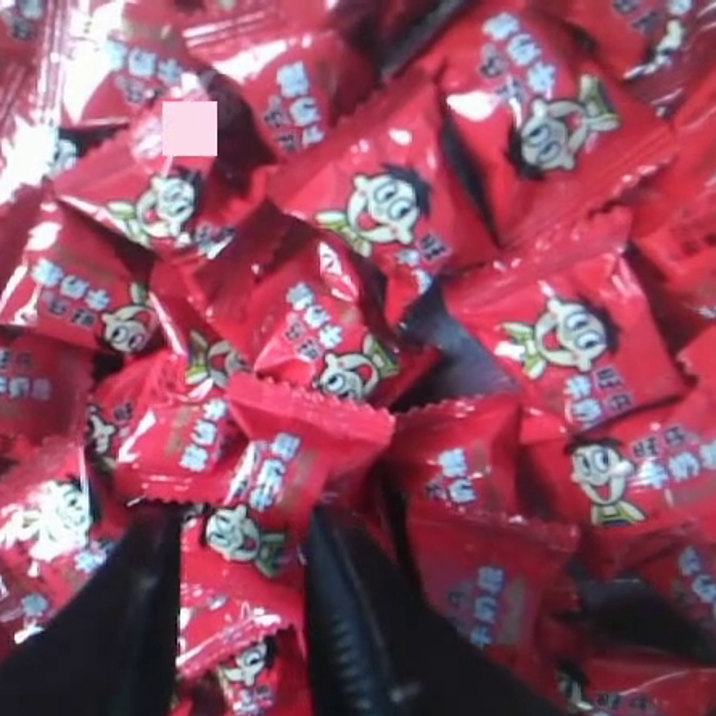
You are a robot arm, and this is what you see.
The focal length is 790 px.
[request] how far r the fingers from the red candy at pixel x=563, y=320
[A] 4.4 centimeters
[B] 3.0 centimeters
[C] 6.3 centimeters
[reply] C
